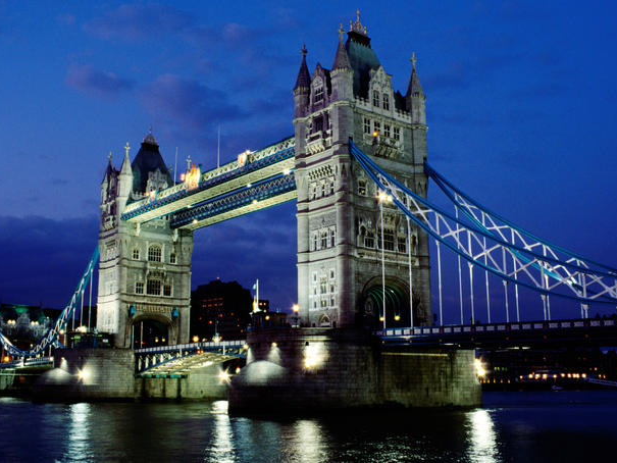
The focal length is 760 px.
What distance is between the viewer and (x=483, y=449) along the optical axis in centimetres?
3516

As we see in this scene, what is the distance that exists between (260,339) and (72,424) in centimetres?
1429

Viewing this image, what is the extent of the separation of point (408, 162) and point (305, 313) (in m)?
16.1

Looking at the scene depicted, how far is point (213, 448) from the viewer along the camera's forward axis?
36.2 meters

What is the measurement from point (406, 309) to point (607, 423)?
1810cm

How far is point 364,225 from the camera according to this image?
204 feet

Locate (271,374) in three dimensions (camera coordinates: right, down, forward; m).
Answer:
(-2.62, 10.22, 54.02)

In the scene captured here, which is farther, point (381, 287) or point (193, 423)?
point (381, 287)

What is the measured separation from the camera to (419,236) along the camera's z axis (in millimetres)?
65693

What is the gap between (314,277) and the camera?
2464 inches

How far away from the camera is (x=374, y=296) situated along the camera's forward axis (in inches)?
2556

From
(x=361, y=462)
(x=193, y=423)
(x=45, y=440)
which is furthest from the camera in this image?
(x=193, y=423)

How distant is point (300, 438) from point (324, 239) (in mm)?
25446

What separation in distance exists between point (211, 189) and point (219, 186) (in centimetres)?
159

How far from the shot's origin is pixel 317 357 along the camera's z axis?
53.5m

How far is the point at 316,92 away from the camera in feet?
213

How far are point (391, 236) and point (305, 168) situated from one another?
9295mm

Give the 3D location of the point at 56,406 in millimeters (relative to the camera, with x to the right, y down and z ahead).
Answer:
(-24614, 17091, 73612)

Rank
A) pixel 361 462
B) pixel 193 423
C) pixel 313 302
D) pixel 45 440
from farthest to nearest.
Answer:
pixel 313 302
pixel 193 423
pixel 45 440
pixel 361 462

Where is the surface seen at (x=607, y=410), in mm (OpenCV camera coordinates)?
(28925, 17328, 73934)

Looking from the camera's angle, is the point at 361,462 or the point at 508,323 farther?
the point at 508,323

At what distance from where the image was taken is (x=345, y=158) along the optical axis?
61.1 metres

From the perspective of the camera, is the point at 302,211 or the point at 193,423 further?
the point at 302,211
